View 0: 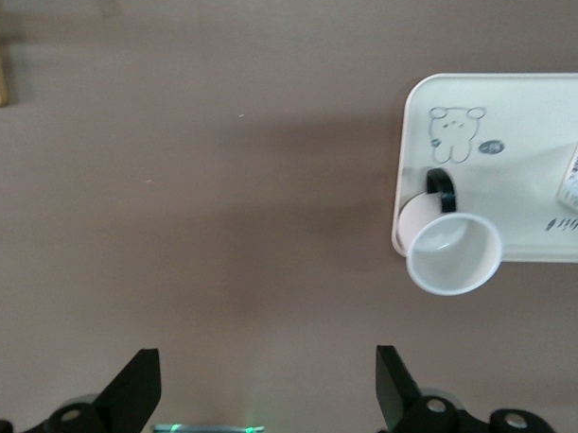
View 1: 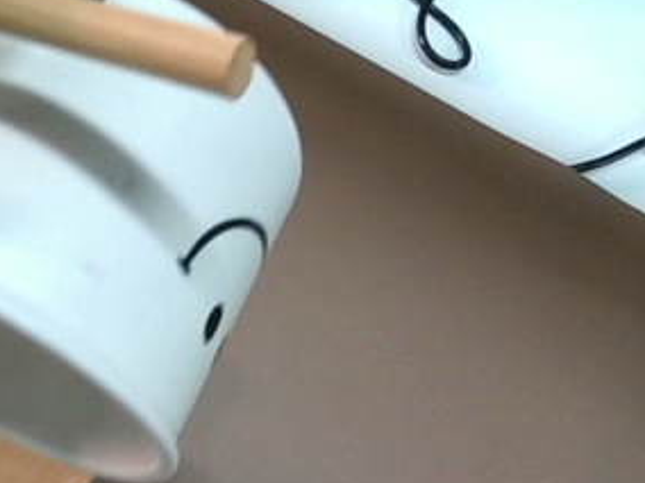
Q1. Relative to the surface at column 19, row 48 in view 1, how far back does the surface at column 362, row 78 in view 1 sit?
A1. 15.0 inches.

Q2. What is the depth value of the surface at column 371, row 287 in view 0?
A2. 19.5 inches.

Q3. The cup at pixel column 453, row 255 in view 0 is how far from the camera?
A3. 17.4 inches.

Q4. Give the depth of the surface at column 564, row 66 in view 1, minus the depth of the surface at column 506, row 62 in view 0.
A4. 9.3 inches.

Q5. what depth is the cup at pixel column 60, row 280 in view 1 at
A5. 6.2 inches.

